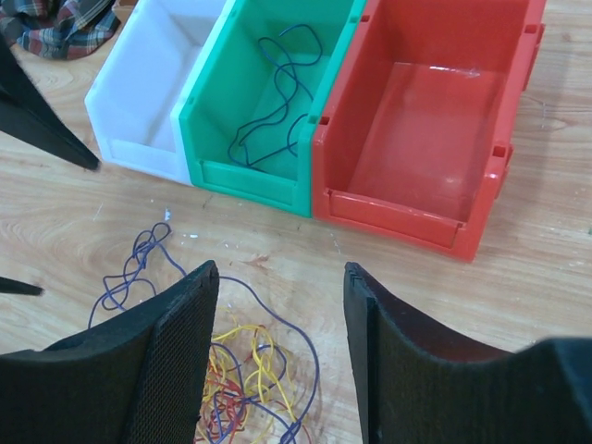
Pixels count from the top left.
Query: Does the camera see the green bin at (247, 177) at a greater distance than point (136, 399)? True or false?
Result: true
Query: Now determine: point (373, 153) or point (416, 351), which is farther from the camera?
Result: Point (373, 153).
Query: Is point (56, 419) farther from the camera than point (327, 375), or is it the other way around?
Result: I think point (327, 375).
